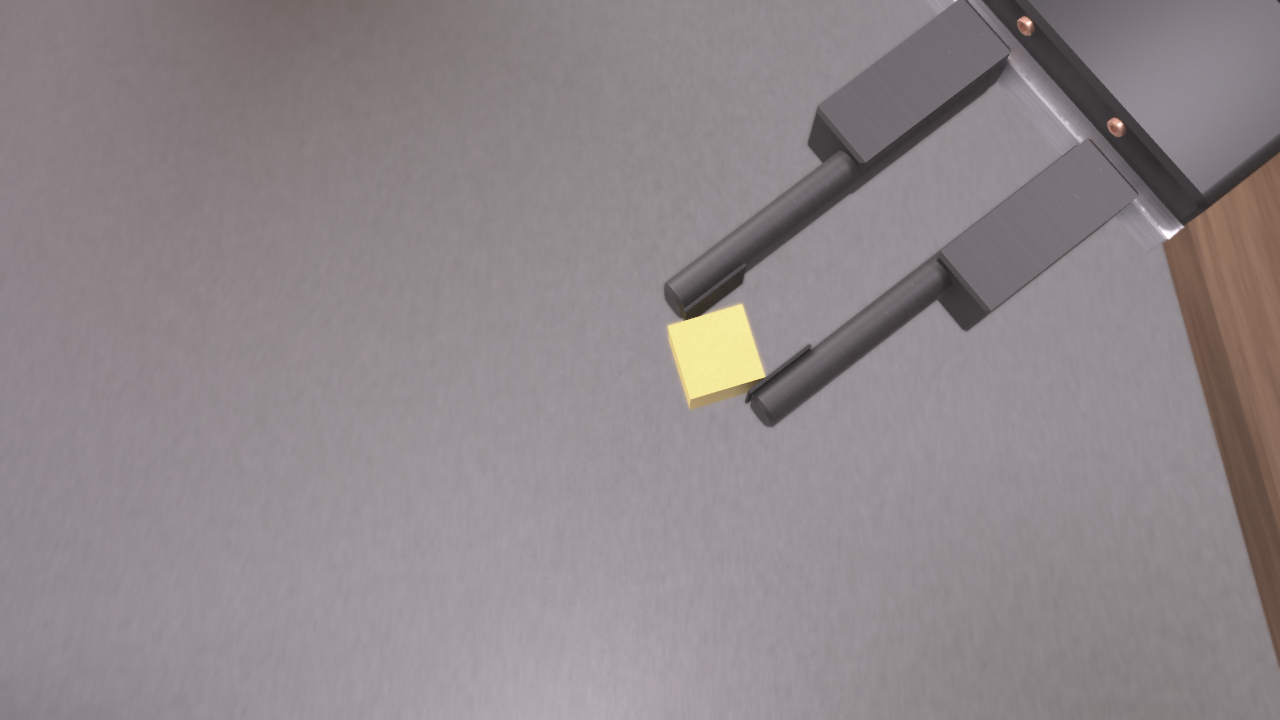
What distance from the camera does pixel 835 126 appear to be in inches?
12.17

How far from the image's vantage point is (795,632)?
1.291 meters

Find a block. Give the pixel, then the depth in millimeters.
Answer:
(715, 356), 304 millimeters

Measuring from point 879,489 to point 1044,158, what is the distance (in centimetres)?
56.4

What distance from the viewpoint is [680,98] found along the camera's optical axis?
1.757 meters

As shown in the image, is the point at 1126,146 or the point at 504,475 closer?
the point at 1126,146

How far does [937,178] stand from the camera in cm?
164.1

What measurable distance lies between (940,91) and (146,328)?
1.450m

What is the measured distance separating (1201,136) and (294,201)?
1526 millimetres

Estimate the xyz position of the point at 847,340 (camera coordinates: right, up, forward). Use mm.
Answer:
(51, 5, 303)

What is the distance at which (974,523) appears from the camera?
1.350 m

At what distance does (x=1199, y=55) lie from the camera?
0.989 feet

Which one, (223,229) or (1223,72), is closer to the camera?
(1223,72)

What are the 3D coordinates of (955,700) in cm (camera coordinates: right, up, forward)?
(31.7, -34.2, 124.0)

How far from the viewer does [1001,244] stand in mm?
302

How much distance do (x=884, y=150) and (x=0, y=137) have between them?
1.807 m

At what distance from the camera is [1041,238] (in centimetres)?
30.2
